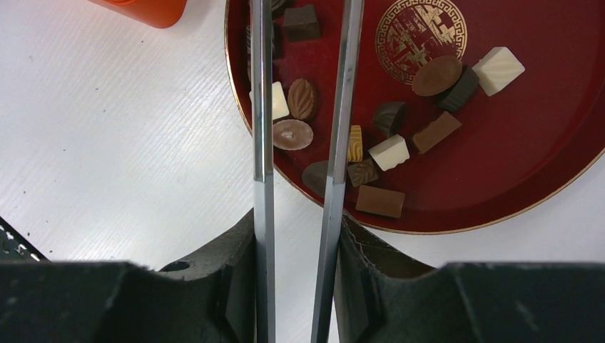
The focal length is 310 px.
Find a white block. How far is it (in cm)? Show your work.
Pixel: (499, 68)
Edge pixels: (485, 56), (508, 84)
Apparent span = √((508 − 485)² + (84 − 56)²) = 36 px
True span ≈ 2.6 cm
Depth = focal length × true span ÷ apparent span = 310 × 2.6 ÷ 36 = 22.4 cm
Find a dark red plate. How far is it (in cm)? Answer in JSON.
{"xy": [526, 143], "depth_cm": 24.4}
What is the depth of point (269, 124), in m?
0.10
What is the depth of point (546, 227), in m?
0.25
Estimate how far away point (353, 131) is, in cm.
23.2
